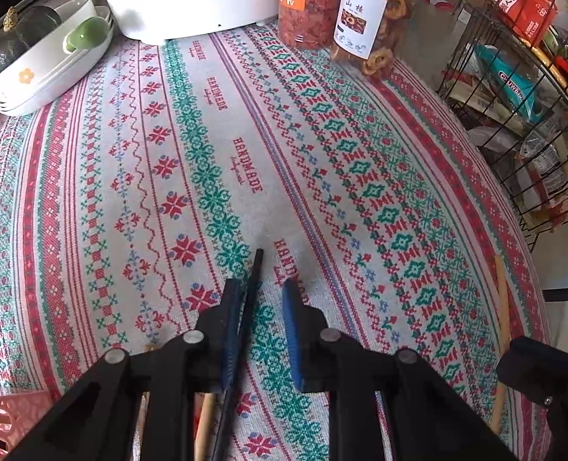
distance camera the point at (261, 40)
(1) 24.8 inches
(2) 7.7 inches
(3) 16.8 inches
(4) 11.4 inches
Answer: (2)
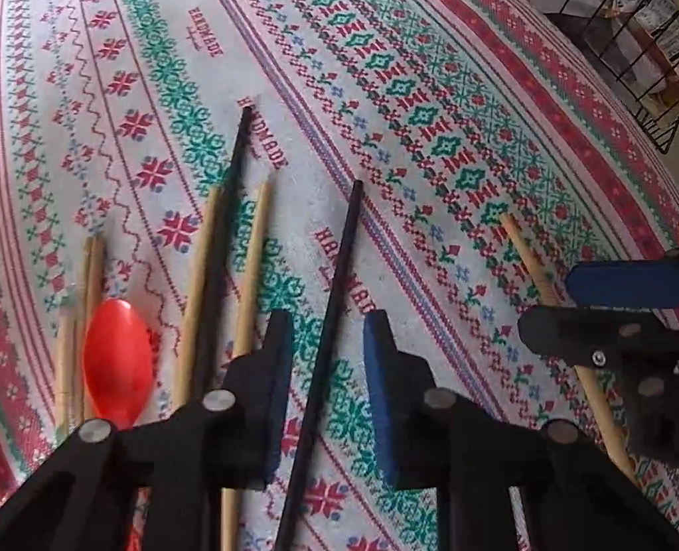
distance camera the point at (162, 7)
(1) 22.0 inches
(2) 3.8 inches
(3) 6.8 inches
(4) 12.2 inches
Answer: (3)
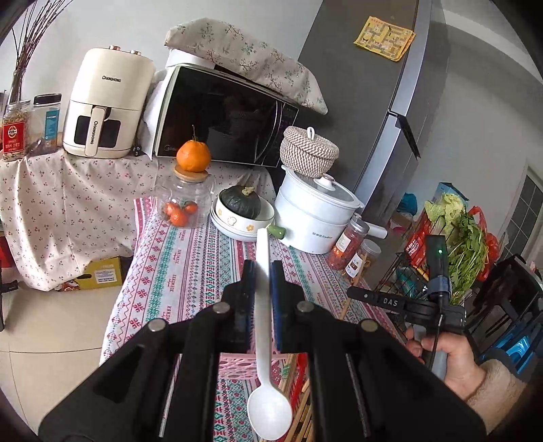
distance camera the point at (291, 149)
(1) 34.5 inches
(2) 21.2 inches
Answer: (2)
